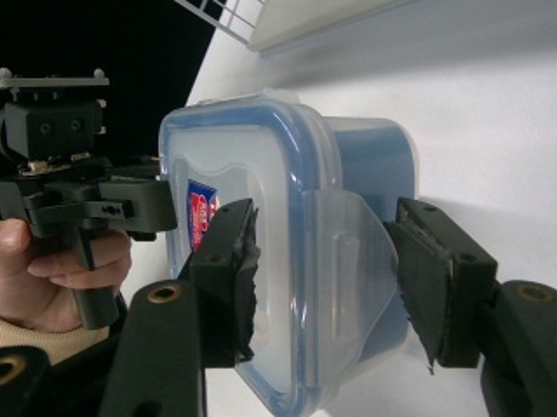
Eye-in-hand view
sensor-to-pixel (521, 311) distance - 6.0 cm.
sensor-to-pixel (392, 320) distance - 10.2 cm.
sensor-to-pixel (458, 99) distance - 15.8 cm.
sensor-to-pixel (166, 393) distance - 4.5 cm.
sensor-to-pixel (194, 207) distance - 16.0 cm.
